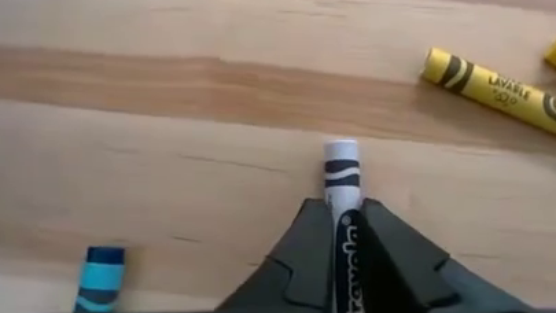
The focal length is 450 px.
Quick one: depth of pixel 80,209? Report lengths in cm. 11.0 cm
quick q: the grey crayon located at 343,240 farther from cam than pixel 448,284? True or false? true
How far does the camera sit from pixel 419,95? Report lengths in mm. 116 mm
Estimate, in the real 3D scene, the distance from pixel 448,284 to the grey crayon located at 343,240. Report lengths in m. 0.036 m
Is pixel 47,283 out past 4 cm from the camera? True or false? true
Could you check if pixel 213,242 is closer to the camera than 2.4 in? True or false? false
